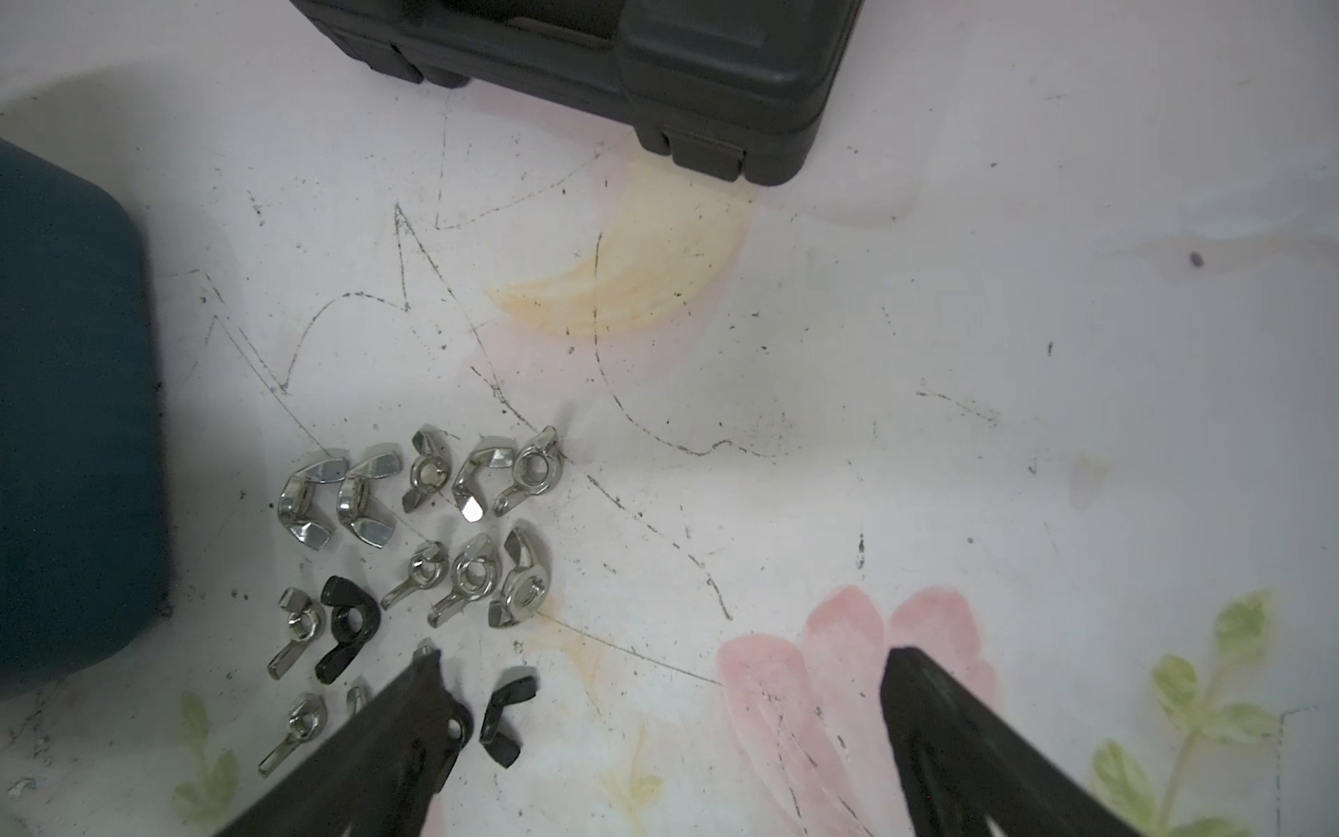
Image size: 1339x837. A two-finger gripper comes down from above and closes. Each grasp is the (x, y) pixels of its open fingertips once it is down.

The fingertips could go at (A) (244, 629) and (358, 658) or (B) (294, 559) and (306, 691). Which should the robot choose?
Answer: B

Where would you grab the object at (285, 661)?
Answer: [[296, 688], [308, 561]]

